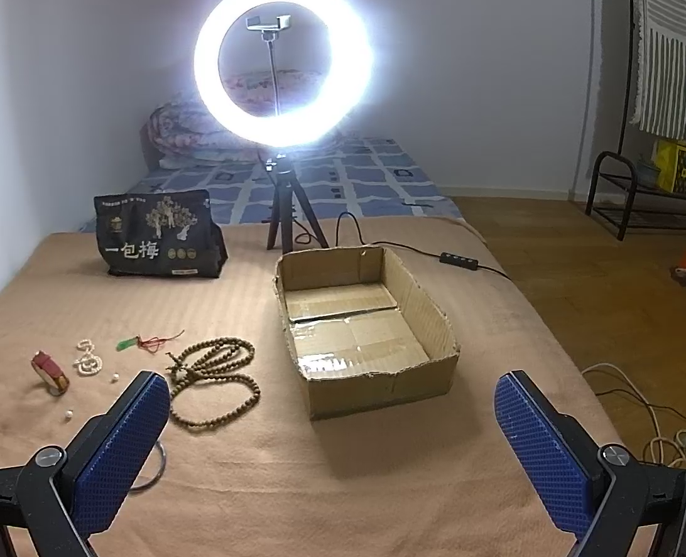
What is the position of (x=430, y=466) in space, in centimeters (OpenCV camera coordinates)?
(8.3, 18.0, 33.1)

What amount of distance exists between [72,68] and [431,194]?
3.502 feet

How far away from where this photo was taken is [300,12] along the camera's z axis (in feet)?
1.501

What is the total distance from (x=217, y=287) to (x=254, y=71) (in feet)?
4.254

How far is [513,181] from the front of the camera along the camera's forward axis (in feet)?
6.355

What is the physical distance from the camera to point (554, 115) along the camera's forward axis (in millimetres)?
1741

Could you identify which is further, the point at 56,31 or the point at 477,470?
the point at 56,31

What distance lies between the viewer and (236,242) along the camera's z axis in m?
0.741

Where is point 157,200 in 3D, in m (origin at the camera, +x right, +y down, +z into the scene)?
(-0.306, -0.127, 0.576)

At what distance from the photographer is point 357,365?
17.36 inches

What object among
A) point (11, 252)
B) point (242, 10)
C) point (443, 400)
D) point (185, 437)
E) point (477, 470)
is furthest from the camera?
point (11, 252)

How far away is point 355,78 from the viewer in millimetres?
496

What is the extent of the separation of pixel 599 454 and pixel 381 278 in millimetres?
539

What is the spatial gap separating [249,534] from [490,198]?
2019 millimetres

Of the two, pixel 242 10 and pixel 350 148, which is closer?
pixel 242 10

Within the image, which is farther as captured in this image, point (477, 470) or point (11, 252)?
point (11, 252)

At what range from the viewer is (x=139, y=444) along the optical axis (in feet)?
0.280

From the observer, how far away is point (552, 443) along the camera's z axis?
7.5 centimetres

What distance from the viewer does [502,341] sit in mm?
490

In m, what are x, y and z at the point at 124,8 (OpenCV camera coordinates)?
(-0.744, -0.914, 0.918)

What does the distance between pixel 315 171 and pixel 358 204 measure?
1.111 ft

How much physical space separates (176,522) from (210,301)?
0.353m

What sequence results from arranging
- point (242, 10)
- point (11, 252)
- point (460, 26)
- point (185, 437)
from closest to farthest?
1. point (185, 437)
2. point (242, 10)
3. point (11, 252)
4. point (460, 26)
